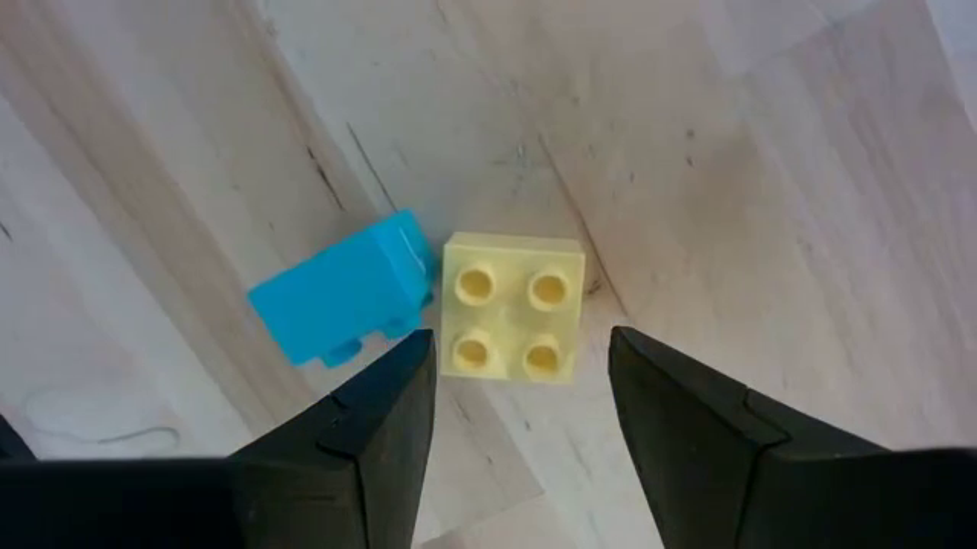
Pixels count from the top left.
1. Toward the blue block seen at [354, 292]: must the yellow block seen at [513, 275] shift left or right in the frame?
Left.
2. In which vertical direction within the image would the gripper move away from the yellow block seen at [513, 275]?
Down.
